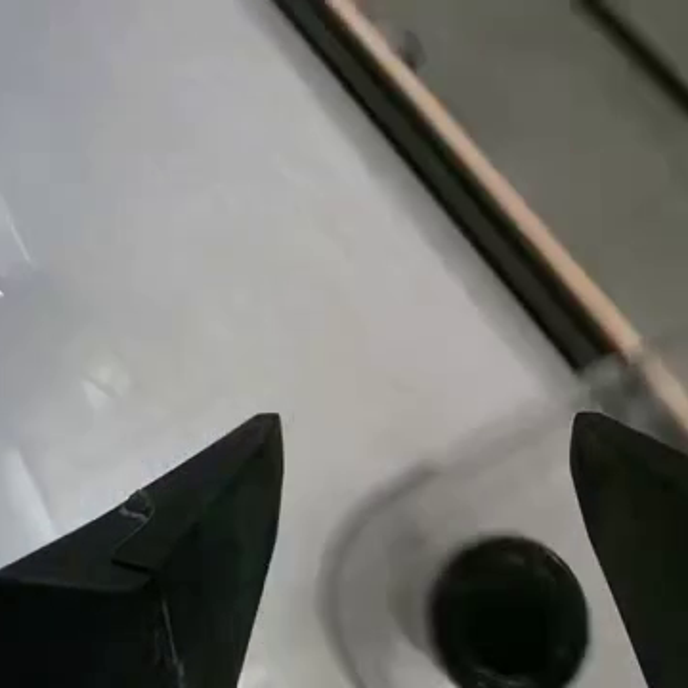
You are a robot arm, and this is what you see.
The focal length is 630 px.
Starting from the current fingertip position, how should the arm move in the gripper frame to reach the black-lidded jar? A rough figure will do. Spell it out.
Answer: right: three centimetres; down: eight centimetres; forward: five centimetres
